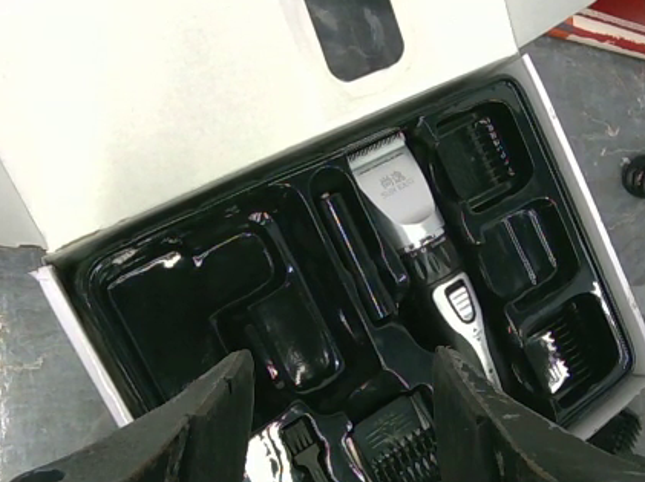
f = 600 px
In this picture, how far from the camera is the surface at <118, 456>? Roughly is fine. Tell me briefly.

Estimated at 83 millimetres.

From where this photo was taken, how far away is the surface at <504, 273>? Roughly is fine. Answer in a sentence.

That's 341 millimetres.

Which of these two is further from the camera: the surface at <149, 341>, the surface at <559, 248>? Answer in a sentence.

The surface at <559, 248> lies farther out.

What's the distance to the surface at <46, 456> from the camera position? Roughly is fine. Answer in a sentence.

It's roughly 276 millimetres from the lens.

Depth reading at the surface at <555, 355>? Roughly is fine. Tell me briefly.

Close to 333 millimetres.

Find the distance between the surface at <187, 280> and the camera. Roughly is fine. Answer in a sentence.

The surface at <187, 280> sits about 300 millimetres away.

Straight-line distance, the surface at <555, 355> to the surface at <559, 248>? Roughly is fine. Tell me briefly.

Best guess: 63 millimetres.

